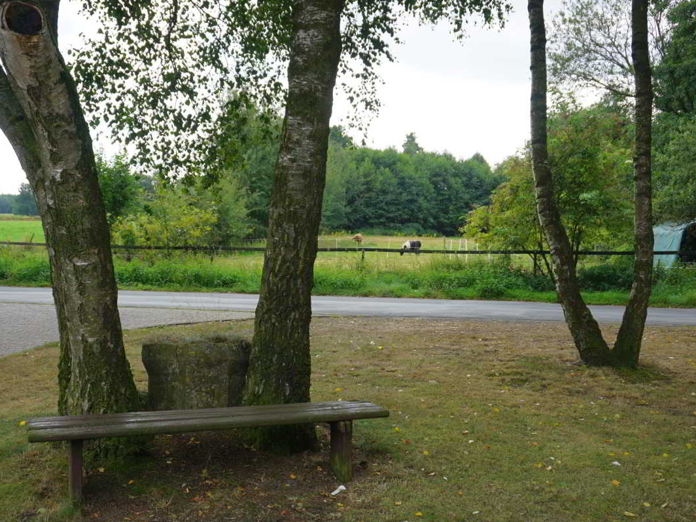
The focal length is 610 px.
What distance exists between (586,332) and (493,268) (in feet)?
36.0

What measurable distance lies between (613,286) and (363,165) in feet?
205

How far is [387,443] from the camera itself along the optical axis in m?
4.99

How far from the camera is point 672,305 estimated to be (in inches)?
602

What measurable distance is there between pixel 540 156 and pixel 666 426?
3.48 meters

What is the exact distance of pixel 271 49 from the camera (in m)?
7.80

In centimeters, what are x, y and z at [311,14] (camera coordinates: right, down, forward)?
(-28, -183, 456)

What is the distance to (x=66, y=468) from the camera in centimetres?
413

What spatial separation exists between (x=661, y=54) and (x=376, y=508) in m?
28.8

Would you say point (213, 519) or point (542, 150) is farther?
point (542, 150)

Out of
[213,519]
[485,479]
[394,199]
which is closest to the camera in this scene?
[213,519]

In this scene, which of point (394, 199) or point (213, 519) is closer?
point (213, 519)

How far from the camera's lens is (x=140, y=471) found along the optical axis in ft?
13.6

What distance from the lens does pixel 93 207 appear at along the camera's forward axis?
13.3 feet

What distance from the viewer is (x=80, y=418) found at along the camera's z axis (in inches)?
149

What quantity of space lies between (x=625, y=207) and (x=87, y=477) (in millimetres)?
16052

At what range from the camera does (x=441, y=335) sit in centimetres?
1038

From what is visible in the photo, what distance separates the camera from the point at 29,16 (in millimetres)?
3564

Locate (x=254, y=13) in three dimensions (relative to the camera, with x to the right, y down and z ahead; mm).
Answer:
(-1104, -2930, 7235)

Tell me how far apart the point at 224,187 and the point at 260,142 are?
2501cm

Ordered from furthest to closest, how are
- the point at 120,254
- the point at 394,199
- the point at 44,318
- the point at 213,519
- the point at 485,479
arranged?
the point at 394,199, the point at 120,254, the point at 44,318, the point at 485,479, the point at 213,519

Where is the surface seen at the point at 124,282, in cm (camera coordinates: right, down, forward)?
(-691, 66, 1881)
